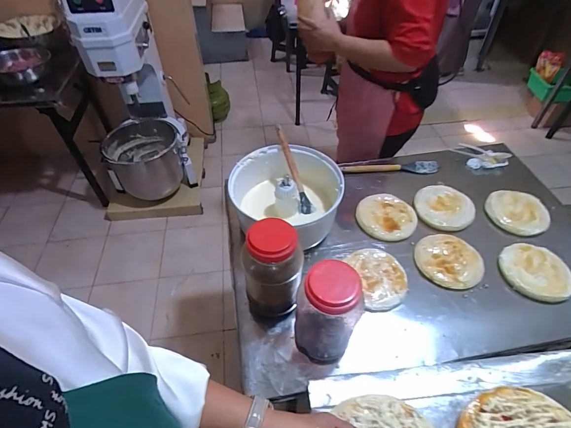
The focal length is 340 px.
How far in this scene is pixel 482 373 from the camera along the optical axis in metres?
0.61

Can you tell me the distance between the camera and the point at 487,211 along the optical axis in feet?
3.02

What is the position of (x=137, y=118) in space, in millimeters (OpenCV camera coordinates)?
(-862, -560, 1987)

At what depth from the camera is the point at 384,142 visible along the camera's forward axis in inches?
49.32

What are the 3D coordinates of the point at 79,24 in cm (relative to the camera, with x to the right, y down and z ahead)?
(-83.4, -76.4, 137.6)

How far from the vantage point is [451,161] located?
1081 millimetres

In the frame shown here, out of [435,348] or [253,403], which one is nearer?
[253,403]

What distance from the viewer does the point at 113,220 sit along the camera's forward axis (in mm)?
2017

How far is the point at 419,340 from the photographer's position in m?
0.71

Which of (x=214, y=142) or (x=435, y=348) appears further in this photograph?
(x=214, y=142)

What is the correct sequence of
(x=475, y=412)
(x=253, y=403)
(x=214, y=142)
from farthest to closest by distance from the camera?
(x=214, y=142) → (x=475, y=412) → (x=253, y=403)

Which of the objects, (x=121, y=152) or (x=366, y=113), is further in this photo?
(x=121, y=152)

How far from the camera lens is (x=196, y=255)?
1.82m

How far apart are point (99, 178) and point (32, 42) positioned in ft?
2.42

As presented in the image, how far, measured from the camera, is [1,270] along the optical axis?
21.6 cm

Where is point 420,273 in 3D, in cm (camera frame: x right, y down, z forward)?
(32.4, 14.3, 81.8)

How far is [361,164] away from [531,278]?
52.2cm

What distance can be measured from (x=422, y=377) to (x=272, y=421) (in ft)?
1.13

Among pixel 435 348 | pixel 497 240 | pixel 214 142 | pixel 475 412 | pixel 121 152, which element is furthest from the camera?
pixel 214 142

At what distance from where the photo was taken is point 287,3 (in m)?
2.19

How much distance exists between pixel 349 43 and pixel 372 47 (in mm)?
76

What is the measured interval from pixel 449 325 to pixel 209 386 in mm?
544

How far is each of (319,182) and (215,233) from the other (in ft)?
3.52
